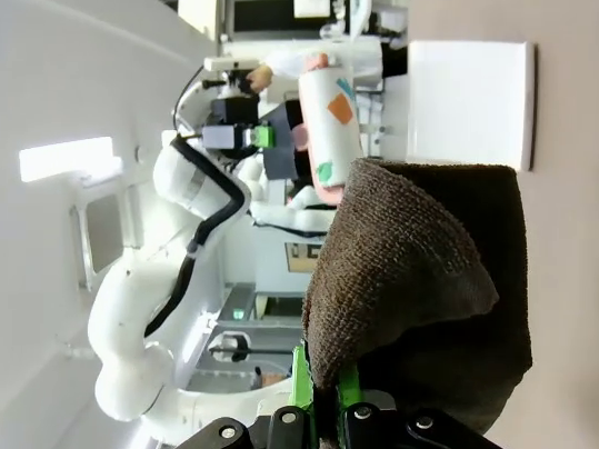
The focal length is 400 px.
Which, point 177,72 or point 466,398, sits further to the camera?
point 177,72

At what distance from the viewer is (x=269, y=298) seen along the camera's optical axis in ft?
18.978

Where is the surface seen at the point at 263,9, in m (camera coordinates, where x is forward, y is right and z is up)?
(5.414, -0.536, 3.176)

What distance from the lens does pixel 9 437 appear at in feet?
4.979

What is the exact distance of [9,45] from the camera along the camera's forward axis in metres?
1.627

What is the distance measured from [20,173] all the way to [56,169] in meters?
0.344

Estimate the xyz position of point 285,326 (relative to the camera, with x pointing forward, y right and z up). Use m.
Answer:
(5.241, -0.194, -1.337)

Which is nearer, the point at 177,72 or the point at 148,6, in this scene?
the point at 148,6

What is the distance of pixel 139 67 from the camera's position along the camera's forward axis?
330.0 cm

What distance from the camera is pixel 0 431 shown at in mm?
1465

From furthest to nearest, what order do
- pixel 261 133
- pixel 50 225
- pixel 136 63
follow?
pixel 136 63, pixel 50 225, pixel 261 133

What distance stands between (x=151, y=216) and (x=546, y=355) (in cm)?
372.5

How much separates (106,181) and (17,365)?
1542 millimetres

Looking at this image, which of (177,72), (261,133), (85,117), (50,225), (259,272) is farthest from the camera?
(259,272)

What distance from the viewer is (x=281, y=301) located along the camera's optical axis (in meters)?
5.767

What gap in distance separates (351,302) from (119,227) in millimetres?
3234

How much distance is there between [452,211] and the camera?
0.459 feet

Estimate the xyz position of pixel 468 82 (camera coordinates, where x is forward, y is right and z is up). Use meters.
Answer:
(0.308, 0.141, 0.121)

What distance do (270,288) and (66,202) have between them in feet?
12.372

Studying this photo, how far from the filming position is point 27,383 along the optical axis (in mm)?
1762

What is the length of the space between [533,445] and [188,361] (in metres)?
4.463

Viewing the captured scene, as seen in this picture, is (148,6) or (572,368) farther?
(148,6)

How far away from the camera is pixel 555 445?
8.72 inches
